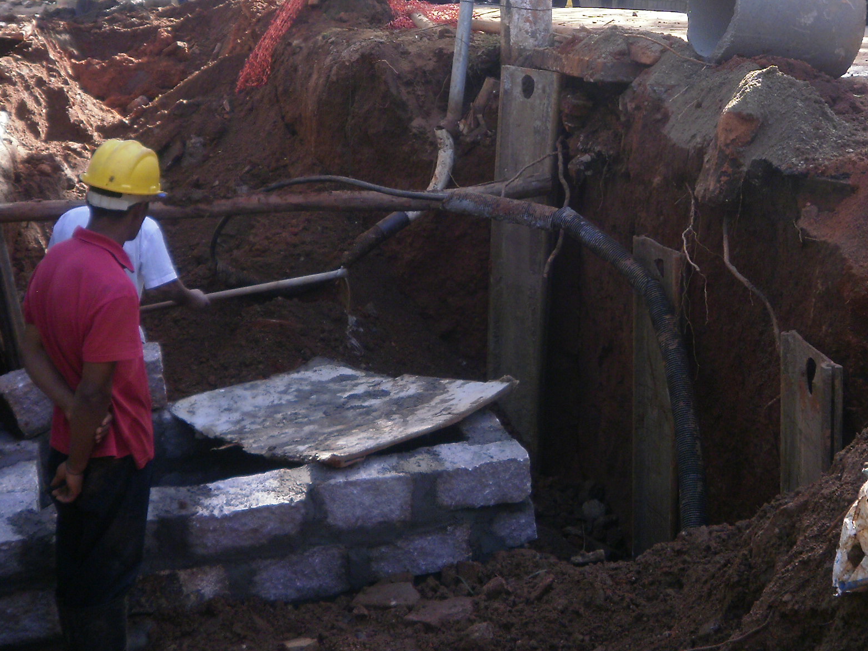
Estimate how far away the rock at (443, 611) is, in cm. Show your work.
Opposite edges: (404, 618), (473, 609)
True size ≈ 24.5 cm
Size in the image = sqrt((473 - 404)^2 + (618 - 609)^2) = 70 px
Focal length ≈ 1000 px
Depth = focal length * true size / size in the image = 1000 * 24.5 / 70 = 350.0 cm
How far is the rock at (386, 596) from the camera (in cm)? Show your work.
Opposite edges: (354, 598), (420, 594)
True size ≈ 24.5 cm
Size in the image = sqrt((420 - 354)^2 + (598 - 594)^2) = 66 px
Depth = focal length * true size / size in the image = 1000 * 24.5 / 66 = 371.2 cm
